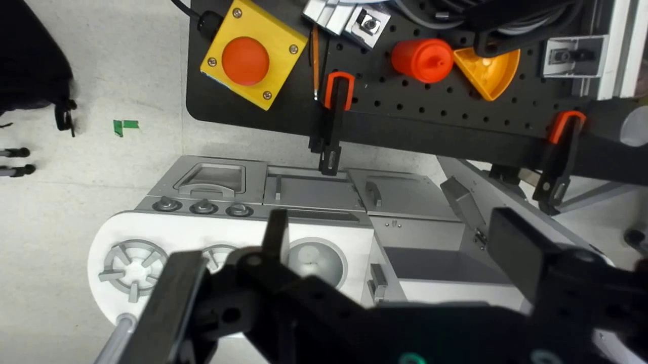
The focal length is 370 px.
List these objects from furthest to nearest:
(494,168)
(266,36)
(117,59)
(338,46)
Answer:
(117,59) → (494,168) → (338,46) → (266,36)

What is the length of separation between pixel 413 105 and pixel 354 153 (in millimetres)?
786

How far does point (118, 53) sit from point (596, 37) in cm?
108.2

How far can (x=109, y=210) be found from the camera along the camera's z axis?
3.903ft

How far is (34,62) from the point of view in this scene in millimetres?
943

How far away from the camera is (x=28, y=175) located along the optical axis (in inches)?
44.45

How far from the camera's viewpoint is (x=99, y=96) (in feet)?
3.479

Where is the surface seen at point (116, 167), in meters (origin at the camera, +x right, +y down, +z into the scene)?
(-0.637, -0.047, 1.140)

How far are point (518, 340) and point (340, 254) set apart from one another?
0.729 meters

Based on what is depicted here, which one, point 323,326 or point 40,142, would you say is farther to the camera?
point 40,142

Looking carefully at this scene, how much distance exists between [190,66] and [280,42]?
0.360 ft

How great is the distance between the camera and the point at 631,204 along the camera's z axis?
1416 mm

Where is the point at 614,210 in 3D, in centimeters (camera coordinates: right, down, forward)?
(111.3, 10.4, 142.2)

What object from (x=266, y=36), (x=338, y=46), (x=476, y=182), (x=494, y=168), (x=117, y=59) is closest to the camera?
(x=266, y=36)

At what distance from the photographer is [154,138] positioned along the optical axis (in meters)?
1.116

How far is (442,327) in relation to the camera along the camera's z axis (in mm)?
88

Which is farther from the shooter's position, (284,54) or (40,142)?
(40,142)

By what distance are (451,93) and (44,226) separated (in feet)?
4.336

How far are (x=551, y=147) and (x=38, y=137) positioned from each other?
4.225 feet

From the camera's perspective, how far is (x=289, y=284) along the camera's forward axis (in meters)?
0.096

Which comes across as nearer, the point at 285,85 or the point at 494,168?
the point at 285,85

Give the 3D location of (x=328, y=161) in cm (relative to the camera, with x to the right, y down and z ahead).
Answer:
(0.5, -2.3, 38.8)

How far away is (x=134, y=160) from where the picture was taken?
3.727ft
